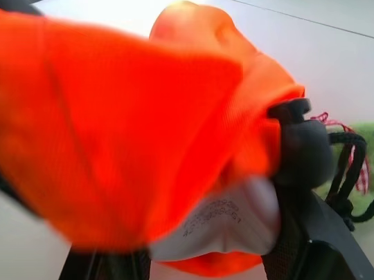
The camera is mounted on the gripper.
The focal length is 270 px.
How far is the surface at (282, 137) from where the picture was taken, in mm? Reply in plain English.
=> The distance between the lens and the surface at (282, 137) is 63 mm.
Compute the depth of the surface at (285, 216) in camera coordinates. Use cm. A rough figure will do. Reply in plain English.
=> Along the camera's viewing axis, the surface at (285, 216) is 7 cm out.
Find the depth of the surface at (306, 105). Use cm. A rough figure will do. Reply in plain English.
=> The distance between the lens and the surface at (306, 105) is 7 cm.
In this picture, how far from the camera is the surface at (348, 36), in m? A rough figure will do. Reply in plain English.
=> In this image, the depth of the surface at (348, 36) is roughly 0.26 m.
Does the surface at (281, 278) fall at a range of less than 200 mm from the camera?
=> Yes
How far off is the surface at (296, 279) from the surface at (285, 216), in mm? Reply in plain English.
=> As the crow flies, the surface at (285, 216) to the surface at (296, 279) is 14 mm.
